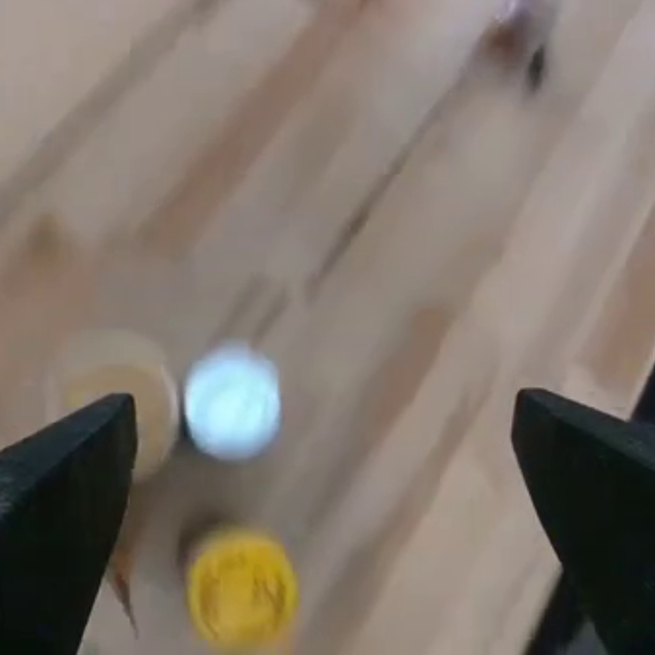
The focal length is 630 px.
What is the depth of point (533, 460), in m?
0.10
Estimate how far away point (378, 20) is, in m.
0.47
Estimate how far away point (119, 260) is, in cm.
39.8
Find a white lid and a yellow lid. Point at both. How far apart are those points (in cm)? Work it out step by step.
White lid: at (229, 402), depth ≈ 28.2 cm
Yellow lid: at (239, 588), depth ≈ 26.6 cm
Gap in the image plane ≈ 7.7 cm
Depth gap = 28.2 - 26.6 = 1.6 cm
Total distance = √(gap in the image plane² + depth gap²) = √(7.7² + 1.6²) = 7.9 cm
